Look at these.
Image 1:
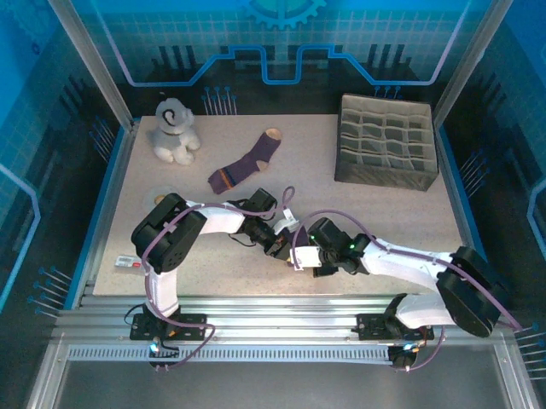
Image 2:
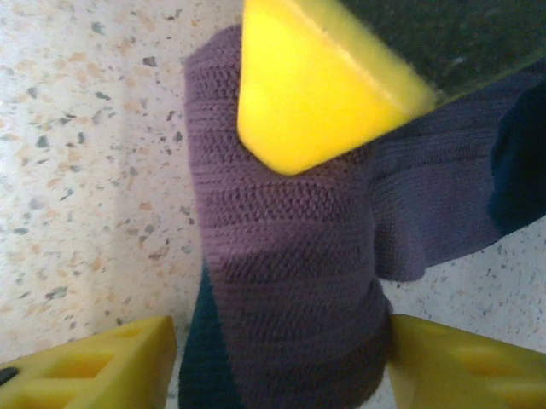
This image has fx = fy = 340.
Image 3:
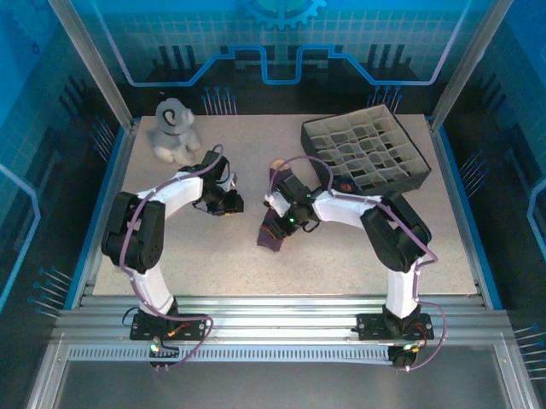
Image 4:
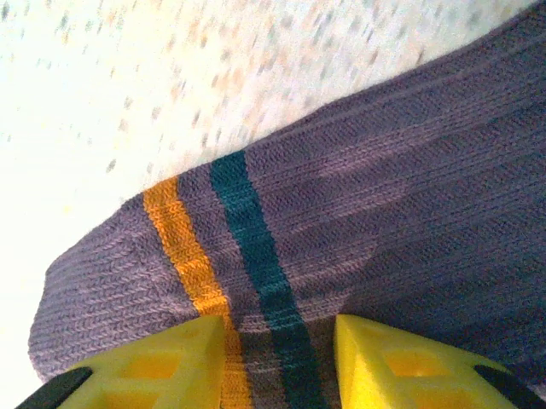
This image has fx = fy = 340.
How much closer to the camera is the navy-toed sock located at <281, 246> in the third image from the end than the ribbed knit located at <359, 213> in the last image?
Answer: 2.1cm.
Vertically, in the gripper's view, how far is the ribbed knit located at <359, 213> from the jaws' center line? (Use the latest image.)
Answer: Up 3.1cm.
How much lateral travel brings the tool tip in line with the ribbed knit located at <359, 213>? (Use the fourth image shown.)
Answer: Right 2.1cm.
